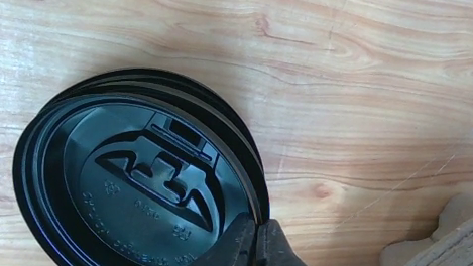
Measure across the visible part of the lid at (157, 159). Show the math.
True size: about 9.0 cm
Edge pixels: (34, 235), (234, 113)
Size in pixels = sqrt((234 - 34)^2 + (235 - 113)^2) = 234 px
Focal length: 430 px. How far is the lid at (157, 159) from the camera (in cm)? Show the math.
Distance from the camera = focal length * true size / size in pixels = 430 * 9.0 / 234 = 16.5 cm
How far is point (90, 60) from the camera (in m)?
0.164
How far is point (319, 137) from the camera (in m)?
0.199
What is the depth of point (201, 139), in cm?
14.8
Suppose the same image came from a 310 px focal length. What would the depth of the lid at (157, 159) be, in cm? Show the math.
Distance from the camera = focal length * true size / size in pixels = 310 * 9.0 / 234 = 11.9 cm
